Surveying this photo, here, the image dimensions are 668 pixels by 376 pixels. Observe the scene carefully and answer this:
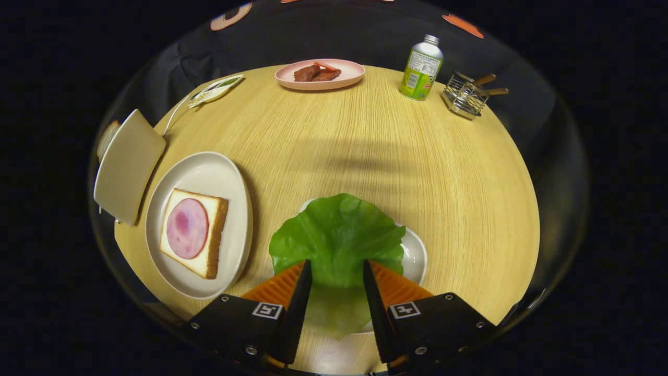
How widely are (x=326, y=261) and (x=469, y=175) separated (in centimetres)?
23.0

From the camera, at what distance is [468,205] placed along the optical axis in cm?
17.4

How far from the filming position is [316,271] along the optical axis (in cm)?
13.1

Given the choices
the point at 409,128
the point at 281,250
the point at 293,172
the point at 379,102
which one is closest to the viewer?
the point at 281,250

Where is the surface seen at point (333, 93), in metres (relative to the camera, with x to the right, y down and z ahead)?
(-0.009, -0.214, 0.265)

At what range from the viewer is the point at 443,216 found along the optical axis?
0.170m

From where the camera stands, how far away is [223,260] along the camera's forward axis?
0.469ft

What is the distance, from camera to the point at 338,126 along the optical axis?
0.225 metres

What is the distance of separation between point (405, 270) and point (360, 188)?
11.0cm

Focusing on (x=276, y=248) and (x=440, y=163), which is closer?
(x=276, y=248)

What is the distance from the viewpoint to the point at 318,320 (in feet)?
0.353

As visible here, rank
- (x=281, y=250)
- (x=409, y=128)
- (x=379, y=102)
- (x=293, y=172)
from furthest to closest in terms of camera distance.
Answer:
(x=379, y=102) → (x=409, y=128) → (x=293, y=172) → (x=281, y=250)

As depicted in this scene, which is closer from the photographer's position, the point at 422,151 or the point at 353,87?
the point at 422,151

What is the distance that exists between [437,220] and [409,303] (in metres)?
0.130

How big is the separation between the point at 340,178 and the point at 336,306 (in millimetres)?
148

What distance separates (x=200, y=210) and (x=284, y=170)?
0.118m

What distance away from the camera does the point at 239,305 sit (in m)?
0.060

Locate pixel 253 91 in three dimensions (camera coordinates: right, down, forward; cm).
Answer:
(-19.9, -27.7, 29.1)

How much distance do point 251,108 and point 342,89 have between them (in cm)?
18.1

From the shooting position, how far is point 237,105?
0.266 metres

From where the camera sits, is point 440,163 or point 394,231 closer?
point 394,231

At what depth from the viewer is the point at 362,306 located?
0.373ft

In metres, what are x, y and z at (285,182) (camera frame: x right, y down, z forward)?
(-0.061, -0.016, 0.189)
